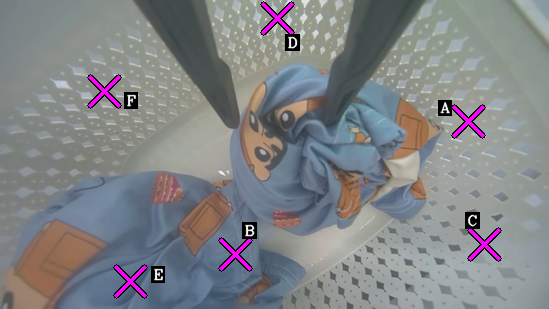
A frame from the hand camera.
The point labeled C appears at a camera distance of 10.3 cm.
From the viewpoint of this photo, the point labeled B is 14.8 cm away.
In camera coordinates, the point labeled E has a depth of 9.8 cm.
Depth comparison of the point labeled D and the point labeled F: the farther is the point labeled D.
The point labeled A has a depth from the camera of 11.7 cm.
